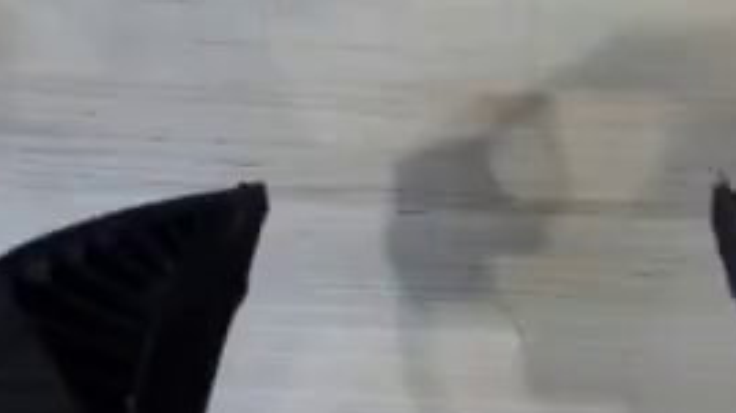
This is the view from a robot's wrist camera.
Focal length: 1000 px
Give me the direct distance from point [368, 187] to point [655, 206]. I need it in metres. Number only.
0.108
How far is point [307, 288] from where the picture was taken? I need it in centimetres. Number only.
38.9
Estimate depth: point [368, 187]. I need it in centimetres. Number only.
38.3
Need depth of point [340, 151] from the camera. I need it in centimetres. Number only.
38.3
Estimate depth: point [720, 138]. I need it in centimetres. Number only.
35.8
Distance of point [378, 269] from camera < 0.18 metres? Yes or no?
no
